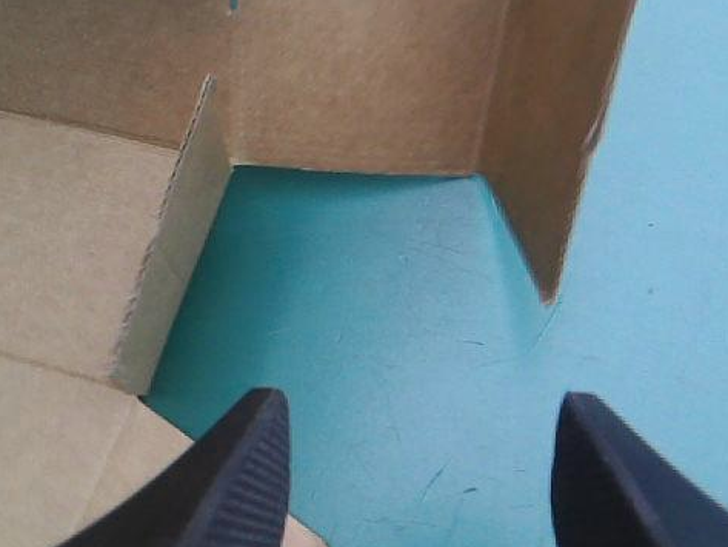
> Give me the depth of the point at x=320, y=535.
27.3 centimetres
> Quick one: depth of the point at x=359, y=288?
30.9 centimetres
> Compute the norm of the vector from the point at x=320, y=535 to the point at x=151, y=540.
20.4 centimetres
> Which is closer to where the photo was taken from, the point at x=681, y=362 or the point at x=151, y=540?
the point at x=151, y=540
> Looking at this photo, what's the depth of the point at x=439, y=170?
32.6 centimetres
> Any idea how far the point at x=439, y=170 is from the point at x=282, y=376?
11.0 centimetres
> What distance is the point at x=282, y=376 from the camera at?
29.7 centimetres
